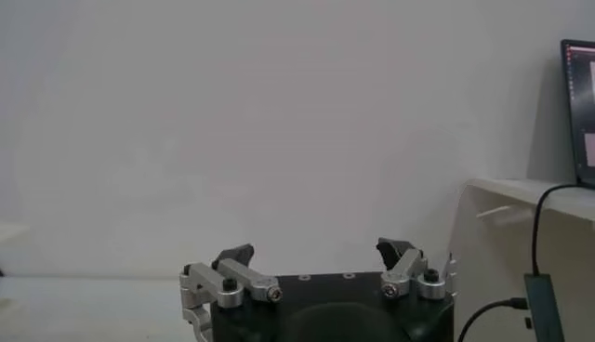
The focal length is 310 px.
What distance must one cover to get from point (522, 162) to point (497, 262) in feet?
0.61

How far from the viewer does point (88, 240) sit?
0.54 m

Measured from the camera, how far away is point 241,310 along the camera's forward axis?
0.14 metres

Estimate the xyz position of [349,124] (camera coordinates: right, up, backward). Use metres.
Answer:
(0.084, 0.089, -0.526)

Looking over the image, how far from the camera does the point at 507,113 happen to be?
0.53m

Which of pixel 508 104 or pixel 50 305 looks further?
pixel 508 104

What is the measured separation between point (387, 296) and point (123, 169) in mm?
521

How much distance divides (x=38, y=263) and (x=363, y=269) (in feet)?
1.93

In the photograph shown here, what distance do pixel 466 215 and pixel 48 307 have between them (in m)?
0.69

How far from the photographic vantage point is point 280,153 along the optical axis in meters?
0.53

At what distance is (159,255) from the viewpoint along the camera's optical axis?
55.7 centimetres

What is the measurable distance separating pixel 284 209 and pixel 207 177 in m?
0.14

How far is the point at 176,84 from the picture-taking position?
50.6 centimetres

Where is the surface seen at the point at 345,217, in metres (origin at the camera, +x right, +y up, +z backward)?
(0.082, -0.073, -0.556)

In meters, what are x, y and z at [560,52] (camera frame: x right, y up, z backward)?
(0.442, 0.211, -0.515)

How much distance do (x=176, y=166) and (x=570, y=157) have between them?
0.70 meters

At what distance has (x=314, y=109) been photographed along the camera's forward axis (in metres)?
0.52

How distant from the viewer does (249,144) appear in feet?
1.73

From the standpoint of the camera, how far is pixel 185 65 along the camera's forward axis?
0.50 meters

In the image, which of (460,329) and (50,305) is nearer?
(50,305)
